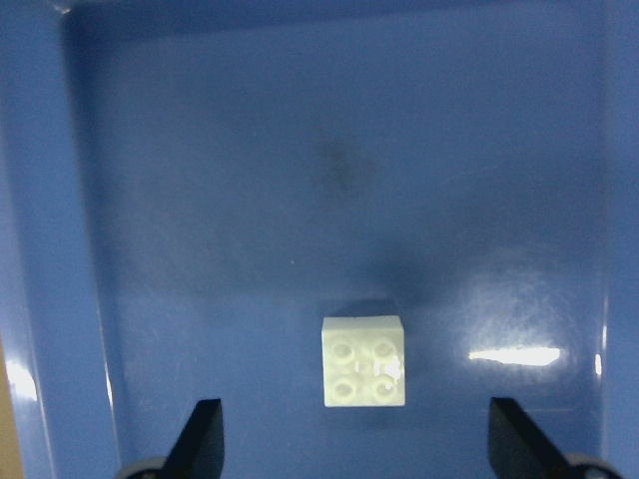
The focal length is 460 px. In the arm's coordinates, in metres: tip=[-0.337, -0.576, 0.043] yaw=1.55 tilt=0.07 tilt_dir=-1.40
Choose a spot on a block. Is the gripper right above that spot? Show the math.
Block: pixel (362, 348)
Going straight down, the gripper lands at: (357, 375)
Error right in the image ≈ 0.003 m
Error up in the image ≈ 0.012 m
Image right, in the arm's axes = (cos(yaw), sin(yaw)) = (cos(1.55), sin(1.55)) = (0.021, 1.000)
Image up, in the arm's axes = (-sin(yaw), cos(yaw)) = (-1.000, 0.021)
Move = error right × image right + error up × image up = 0.003 × (0.021, 1.000) + 0.012 × (-1.000, 0.021) = (-0.012, 0.003) m
New position = tip + move = (-0.337, -0.576) + (-0.012, 0.003) = (-0.349, -0.573) m
Length of the move = √((-0.012)² + 0.003²) = 0.012 m
Lined up (within 0.02 m)? 0.012 < 0.02, so yes
